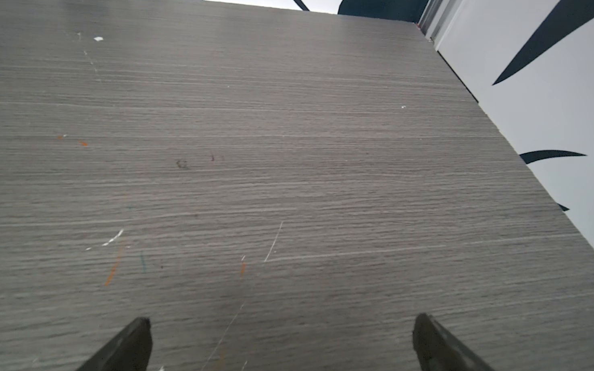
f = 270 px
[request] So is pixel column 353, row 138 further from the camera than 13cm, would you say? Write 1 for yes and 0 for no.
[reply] 1
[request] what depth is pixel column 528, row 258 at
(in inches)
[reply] 7.9in
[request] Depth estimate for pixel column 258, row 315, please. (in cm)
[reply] 14.5cm
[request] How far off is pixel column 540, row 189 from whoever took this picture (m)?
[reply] 0.245m
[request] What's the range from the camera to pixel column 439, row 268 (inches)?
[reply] 7.2in
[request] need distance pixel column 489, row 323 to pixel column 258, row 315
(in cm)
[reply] 13.6cm
